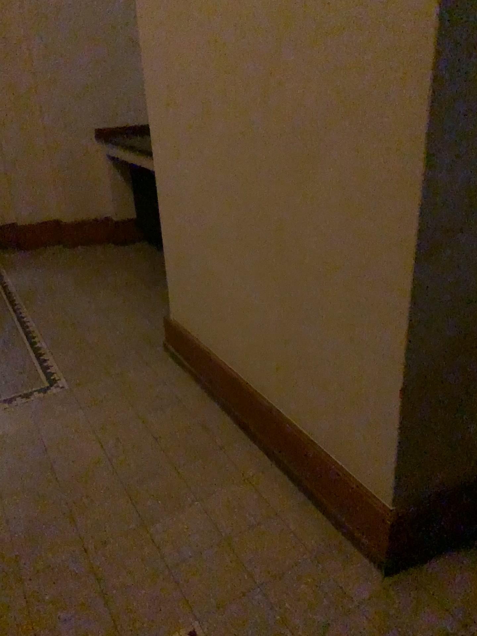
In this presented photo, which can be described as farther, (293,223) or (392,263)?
(293,223)

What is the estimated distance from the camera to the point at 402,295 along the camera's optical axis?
4.21 feet

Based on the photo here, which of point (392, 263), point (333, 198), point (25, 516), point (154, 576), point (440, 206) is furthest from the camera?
point (25, 516)

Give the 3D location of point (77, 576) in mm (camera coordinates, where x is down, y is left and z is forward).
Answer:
(808, 489, 1612)

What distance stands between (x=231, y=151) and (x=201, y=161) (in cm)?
26

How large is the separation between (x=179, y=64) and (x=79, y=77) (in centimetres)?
261

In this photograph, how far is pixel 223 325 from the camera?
87.9 inches

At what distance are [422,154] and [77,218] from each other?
404cm

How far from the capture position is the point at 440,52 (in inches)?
41.2

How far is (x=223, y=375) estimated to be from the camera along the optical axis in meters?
2.31

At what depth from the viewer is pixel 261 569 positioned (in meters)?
1.61

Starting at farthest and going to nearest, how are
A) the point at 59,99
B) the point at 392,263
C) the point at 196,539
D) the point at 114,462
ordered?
1. the point at 59,99
2. the point at 114,462
3. the point at 196,539
4. the point at 392,263

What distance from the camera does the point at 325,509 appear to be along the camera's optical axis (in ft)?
5.82

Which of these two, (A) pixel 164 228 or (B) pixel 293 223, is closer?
(B) pixel 293 223

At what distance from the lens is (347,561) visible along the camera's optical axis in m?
1.62

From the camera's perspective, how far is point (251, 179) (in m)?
1.76

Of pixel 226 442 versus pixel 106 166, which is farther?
pixel 106 166

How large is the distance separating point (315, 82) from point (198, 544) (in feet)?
4.65

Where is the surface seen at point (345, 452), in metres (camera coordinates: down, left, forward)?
(0.44, -0.34, 1.66)

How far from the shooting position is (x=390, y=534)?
5.08 feet

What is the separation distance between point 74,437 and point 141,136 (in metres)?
2.71

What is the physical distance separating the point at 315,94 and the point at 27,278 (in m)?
3.26

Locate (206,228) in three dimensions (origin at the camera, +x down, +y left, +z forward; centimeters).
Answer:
(-34, 13, 217)
